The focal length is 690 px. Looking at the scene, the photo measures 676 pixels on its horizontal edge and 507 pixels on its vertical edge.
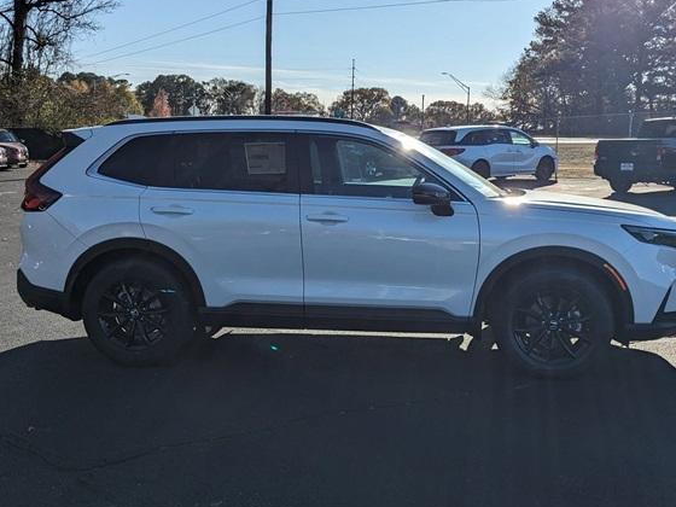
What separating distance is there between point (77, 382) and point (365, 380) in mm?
2032

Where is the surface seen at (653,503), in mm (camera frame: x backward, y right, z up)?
(-3266, 1503, -1192)

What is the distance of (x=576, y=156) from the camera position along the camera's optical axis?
119 feet

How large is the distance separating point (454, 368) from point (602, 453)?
1.50 meters

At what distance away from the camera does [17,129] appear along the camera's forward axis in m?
38.1

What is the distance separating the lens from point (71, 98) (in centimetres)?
4304

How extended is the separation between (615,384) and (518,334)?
75 centimetres

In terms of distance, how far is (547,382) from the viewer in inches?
190

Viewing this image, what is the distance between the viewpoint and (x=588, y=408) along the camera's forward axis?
4.40 m

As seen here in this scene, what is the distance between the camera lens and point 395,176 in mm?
4940

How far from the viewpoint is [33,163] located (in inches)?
1384

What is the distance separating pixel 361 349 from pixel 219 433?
1810 mm

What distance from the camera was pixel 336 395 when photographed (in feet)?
15.2

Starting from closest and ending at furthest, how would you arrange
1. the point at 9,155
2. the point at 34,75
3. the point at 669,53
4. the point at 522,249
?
the point at 522,249
the point at 9,155
the point at 34,75
the point at 669,53

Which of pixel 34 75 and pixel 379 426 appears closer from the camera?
pixel 379 426

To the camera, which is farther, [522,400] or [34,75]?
[34,75]

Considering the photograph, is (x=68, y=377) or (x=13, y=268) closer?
(x=68, y=377)

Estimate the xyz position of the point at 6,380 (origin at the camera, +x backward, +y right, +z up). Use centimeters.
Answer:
(-487, -233, -89)

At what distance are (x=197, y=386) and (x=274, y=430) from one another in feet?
3.02

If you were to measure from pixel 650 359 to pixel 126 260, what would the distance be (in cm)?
407

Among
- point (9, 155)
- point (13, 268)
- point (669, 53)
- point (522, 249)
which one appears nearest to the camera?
point (522, 249)

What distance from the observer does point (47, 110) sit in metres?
41.2

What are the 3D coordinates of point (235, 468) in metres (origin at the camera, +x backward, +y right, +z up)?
(-3.65, -0.54, -1.14)
